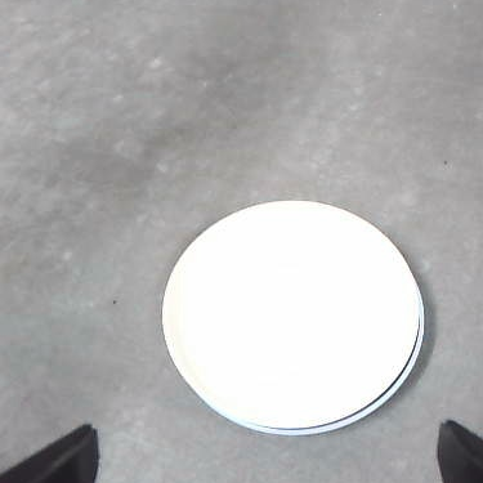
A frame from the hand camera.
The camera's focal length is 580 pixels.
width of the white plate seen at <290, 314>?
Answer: About 0.215 m across.
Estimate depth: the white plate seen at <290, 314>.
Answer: The white plate seen at <290, 314> sits about 0.488 m away.
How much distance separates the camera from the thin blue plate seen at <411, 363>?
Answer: Depth: 0.445 m.
